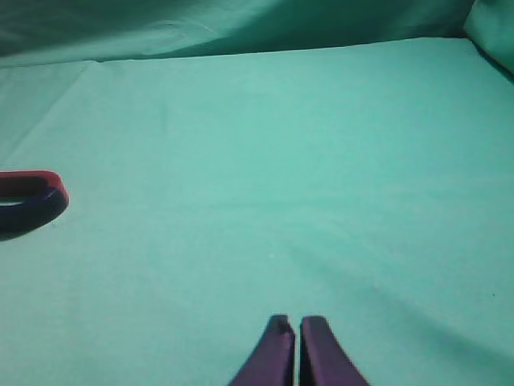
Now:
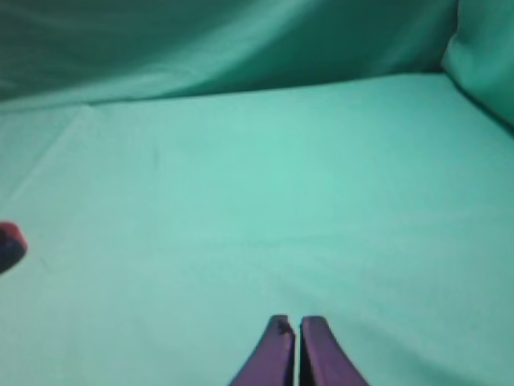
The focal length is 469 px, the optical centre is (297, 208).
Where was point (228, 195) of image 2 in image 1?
[237, 155]
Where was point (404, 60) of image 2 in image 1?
[424, 22]
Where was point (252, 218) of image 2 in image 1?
[261, 179]
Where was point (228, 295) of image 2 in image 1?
[235, 254]
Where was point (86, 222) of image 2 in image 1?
[91, 177]
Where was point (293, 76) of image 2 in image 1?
[308, 36]
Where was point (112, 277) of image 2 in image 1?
[116, 233]
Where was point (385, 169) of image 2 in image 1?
[401, 133]
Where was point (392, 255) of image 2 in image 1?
[406, 220]
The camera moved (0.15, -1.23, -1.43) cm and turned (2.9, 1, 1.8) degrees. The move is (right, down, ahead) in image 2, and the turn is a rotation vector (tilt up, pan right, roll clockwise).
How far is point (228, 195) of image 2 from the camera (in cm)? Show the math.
Match in image 1: (237, 155)
Lens distortion: small
Without the rotation = (237, 155) rotated by (-2.9, -1, -1.8) degrees = (228, 181)
Shift in y = 181 - 195 = -14 px
Pixels from centre = 181 - 208 = -27 px
Depth = (focal length × move down - pixels from centre × move ahead) / shift = (469 × (-1.23) - (-27) × (-1.43)) / (-14) = (-576.87 - 38.61) / (-14) = -615.48 / (-14) = 44.0 cm
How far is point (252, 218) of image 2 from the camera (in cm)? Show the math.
Match in image 1: (261, 179)
Lens distortion: small
Without the rotation = (261, 179) rotated by (-2.9, -1, -1.8) degrees = (252, 204)
Shift in y = 204 - 218 = -14 px
Pixels from centre = 204 - 208 = -4 px
Depth = (focal length × move down - pixels from centre × move ahead) / shift = (469 × (-1.23) - (-4) × (-1.43)) / (-14) = (-576.87 - 5.72) / (-14) = -582.59 / (-14) = 41.6 cm
